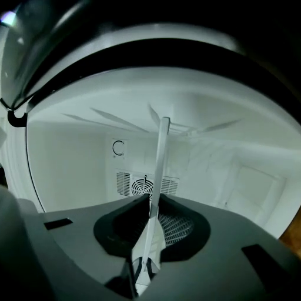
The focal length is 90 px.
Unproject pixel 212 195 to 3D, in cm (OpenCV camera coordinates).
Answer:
(18.6, 13.5, 21.9)

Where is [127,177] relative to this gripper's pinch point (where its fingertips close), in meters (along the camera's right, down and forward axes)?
(-0.065, 0.029, 0.152)

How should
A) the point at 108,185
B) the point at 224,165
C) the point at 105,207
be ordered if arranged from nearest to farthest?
the point at 105,207 < the point at 224,165 < the point at 108,185

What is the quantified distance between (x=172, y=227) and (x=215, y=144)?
0.220m

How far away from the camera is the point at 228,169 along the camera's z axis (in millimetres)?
198

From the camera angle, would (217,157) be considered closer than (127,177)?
Yes

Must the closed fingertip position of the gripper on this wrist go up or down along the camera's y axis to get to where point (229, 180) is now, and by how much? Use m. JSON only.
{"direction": "down", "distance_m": 0.032}

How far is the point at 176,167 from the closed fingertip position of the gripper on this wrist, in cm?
14.6

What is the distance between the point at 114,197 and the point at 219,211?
1.019ft

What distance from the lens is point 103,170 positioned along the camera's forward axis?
270 millimetres

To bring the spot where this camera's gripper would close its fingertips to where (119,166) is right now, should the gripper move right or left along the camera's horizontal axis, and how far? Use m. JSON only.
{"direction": "left", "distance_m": 0.090}

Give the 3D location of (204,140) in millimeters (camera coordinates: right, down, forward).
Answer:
(140, -27, 207)

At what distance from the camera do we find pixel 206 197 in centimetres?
22.4

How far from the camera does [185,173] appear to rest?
0.753ft

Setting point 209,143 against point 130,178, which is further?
point 130,178

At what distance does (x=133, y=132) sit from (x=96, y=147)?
11.9cm

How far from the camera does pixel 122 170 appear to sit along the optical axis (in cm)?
25.9

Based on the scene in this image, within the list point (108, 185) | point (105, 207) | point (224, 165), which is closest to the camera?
point (105, 207)

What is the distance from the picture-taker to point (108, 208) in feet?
0.216

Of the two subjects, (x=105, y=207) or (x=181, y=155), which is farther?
(x=181, y=155)

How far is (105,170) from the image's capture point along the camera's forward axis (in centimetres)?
27.0

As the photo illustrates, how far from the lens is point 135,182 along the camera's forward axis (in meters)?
0.257

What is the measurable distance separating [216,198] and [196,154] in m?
0.160

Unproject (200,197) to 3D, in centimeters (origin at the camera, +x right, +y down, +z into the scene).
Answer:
(15.1, 14.3, 22.8)

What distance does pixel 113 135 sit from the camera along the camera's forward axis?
0.249 meters

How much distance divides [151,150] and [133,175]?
9.1 cm

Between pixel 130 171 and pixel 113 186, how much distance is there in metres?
0.087
